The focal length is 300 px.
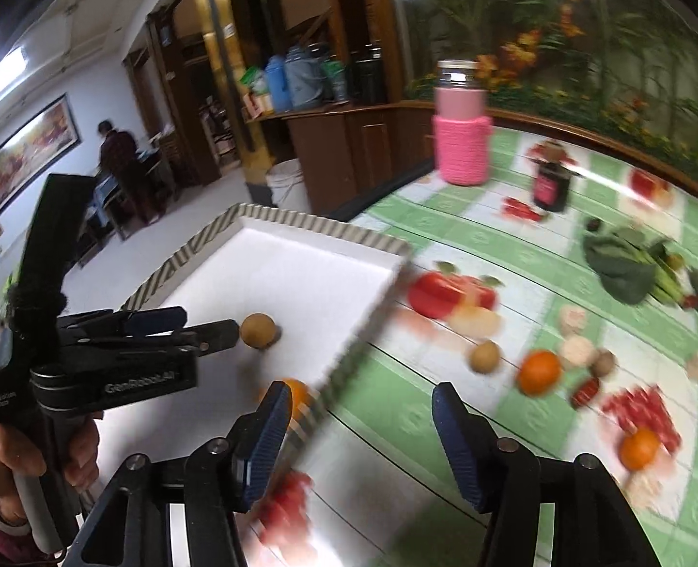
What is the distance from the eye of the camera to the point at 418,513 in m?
0.126

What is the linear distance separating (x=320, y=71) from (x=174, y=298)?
144.0cm

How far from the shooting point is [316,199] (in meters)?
1.730

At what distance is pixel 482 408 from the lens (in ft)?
0.549

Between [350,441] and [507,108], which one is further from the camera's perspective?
[507,108]

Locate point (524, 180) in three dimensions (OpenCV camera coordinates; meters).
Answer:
(0.276, -0.171, 0.398)

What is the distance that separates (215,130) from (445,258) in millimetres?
4603

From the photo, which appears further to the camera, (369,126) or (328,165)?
(328,165)

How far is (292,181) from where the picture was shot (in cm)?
175.8

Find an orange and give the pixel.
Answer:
[297,394]

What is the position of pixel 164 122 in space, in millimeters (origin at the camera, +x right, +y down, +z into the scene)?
(-2606, -2343, 3170)

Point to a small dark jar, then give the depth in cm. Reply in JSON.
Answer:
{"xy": [551, 183], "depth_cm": 30.1}

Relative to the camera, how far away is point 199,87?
10.851 ft

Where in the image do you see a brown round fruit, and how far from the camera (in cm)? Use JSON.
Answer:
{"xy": [257, 330], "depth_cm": 21.4}

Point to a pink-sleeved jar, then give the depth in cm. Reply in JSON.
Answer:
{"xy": [461, 132], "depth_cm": 34.0}

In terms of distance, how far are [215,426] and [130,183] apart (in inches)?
129.93

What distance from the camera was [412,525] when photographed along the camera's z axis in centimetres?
12.1

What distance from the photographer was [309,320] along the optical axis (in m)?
0.242

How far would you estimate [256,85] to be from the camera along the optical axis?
1.459 m

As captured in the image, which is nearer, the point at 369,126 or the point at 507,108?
the point at 507,108

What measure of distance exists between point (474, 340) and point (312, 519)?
169 millimetres
